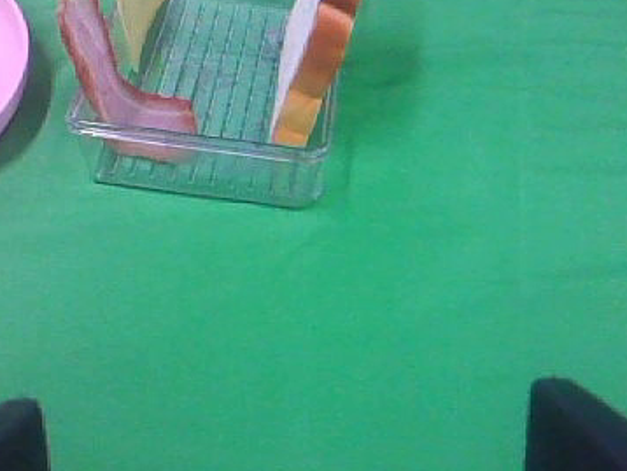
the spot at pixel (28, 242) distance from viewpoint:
43 cm
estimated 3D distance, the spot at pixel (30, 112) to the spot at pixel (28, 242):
9 cm
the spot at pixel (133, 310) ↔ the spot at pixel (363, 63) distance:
23 cm
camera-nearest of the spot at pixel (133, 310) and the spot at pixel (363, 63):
the spot at pixel (133, 310)
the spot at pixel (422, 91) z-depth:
53 cm
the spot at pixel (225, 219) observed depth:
46 cm
